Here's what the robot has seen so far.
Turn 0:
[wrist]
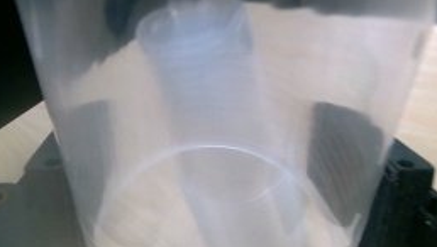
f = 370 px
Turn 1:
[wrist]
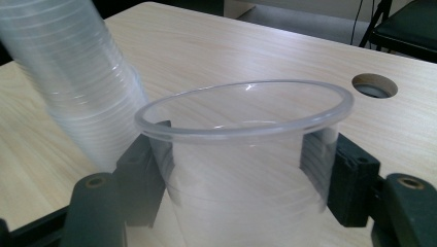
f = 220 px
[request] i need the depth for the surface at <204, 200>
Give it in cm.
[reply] 6.9 centimeters
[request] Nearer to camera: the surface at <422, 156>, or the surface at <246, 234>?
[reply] the surface at <246, 234>
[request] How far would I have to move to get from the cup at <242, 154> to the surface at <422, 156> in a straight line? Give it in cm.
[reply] 23.3 centimeters
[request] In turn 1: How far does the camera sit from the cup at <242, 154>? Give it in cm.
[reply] 6.1 centimeters
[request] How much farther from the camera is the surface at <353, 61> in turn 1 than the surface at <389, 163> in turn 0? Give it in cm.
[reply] 23.8 centimeters
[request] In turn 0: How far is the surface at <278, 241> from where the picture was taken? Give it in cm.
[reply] 6.9 centimeters
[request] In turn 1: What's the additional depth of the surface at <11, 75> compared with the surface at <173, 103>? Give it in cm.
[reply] 26.6 centimeters
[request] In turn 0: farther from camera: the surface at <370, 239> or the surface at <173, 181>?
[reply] the surface at <370, 239>
